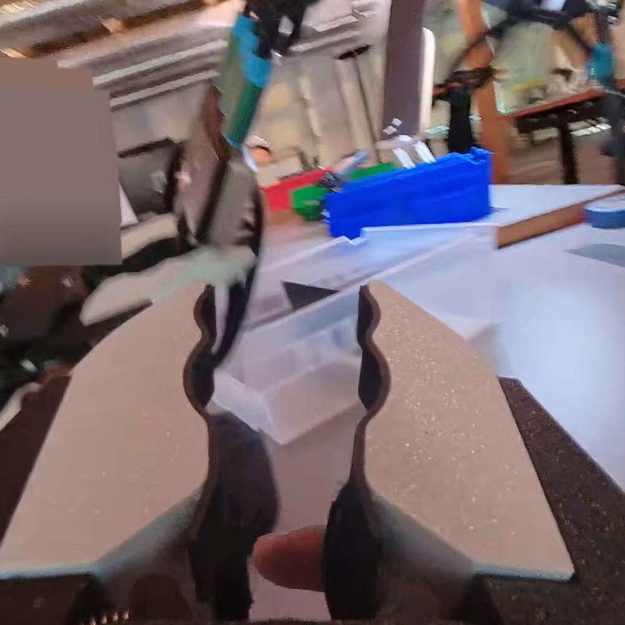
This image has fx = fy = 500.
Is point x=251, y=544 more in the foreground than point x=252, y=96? No
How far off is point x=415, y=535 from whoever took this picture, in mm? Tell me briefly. 67 millimetres.
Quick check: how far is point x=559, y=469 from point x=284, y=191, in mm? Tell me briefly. About 2044 millimetres.
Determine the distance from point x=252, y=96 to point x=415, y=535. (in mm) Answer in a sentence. The distance is about 166 millimetres.
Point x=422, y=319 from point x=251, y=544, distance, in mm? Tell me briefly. Somewhere around 237 millimetres.
